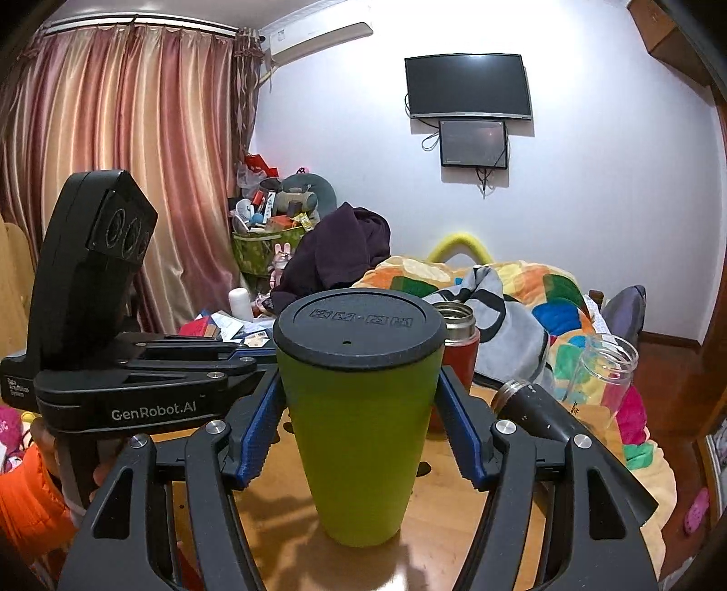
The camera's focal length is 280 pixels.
Find a black bottle and give the pixel.
=> (540, 414)
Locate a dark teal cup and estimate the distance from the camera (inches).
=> no dark teal cup in this image
Does the spot at pixel (455, 468) appear closer to the camera than the spot at pixel (305, 71) in this picture? True or false?
=> true
How much farther into the scene does the spot at pixel (350, 200) lie than the spot at pixel (170, 276)? I need it in inches. Number only.
=> 14.8
Is there a wooden table in this image? True or false?
=> true
